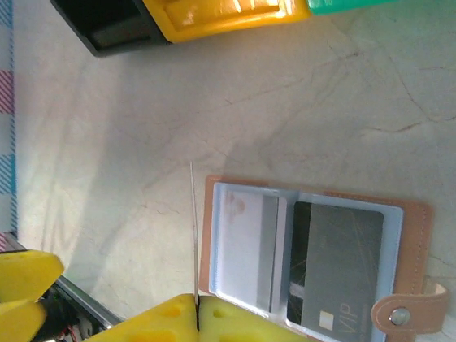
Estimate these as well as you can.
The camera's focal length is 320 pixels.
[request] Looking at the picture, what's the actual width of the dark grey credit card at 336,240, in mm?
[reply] Roughly 52 millimeters.
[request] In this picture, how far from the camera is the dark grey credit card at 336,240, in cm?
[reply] Roughly 19.7 centimeters.
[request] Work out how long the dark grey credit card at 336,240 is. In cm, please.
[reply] Roughly 8.4 centimeters.
